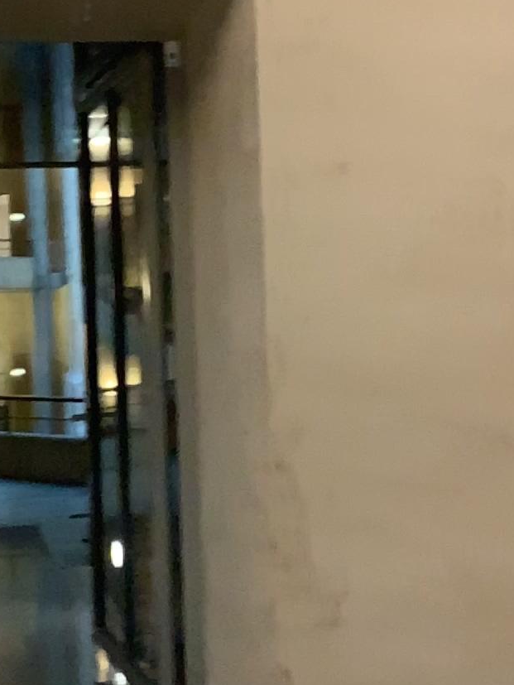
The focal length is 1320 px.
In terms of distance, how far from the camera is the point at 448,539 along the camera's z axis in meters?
4.34

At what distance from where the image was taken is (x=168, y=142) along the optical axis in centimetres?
465

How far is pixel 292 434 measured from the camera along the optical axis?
13.8 feet

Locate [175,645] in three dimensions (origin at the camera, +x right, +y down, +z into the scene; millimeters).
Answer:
(-297, 1090, 4809)

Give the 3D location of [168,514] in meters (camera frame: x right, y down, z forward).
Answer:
(-0.32, 0.62, 4.81)

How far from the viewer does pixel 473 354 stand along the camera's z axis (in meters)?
4.34

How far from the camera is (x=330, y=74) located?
419cm

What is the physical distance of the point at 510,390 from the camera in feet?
14.3

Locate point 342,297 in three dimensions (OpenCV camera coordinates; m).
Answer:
(0.27, -0.14, 4.22)

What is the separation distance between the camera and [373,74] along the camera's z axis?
167 inches

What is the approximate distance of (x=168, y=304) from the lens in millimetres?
4668

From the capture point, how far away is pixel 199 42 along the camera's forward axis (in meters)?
4.46
